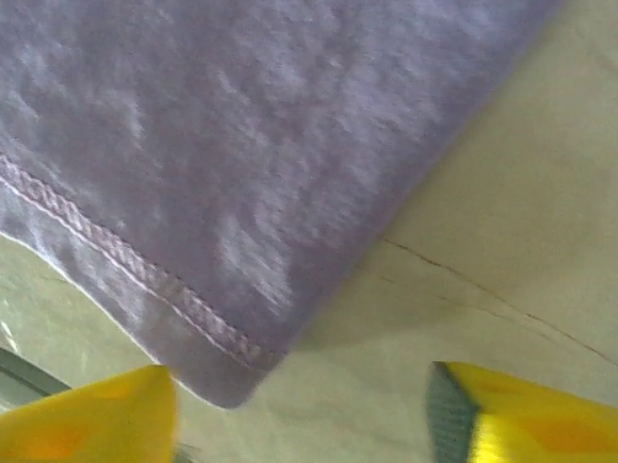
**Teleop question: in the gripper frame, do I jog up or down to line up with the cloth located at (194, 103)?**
Up.

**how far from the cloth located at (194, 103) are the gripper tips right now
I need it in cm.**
5.9 cm.

